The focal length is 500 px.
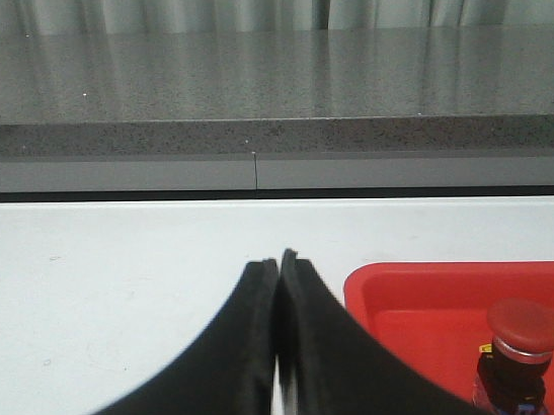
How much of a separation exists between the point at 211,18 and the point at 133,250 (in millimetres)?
789

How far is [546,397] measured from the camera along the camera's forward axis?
1.037 feet

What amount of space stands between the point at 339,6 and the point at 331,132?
2.150 feet

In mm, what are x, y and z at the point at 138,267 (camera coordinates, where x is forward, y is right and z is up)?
(457, -126, -54)

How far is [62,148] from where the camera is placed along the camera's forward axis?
1.794 ft

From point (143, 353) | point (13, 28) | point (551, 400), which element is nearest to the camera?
point (551, 400)

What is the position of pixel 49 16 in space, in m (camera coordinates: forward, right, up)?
(1.090, -0.506, 0.424)

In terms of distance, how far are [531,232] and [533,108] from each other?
0.13m

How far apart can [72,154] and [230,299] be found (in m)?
0.51

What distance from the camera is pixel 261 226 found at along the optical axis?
51.4 centimetres

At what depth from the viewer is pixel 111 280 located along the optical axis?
44.0 cm

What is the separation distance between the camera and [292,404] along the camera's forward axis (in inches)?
3.44

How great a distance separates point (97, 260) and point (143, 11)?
2.701ft

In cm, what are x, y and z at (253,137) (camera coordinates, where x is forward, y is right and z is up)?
(53.1, -2.5, 7.6)

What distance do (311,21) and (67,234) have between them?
2.516 feet

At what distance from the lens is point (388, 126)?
516 mm

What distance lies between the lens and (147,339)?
37.5 centimetres

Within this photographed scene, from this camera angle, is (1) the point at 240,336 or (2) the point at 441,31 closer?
(1) the point at 240,336

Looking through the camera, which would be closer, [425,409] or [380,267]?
[425,409]

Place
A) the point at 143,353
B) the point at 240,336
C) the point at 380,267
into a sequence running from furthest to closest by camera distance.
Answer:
the point at 380,267
the point at 143,353
the point at 240,336

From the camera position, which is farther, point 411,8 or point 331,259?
point 411,8

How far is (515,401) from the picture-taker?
262mm

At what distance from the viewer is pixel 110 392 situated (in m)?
0.33
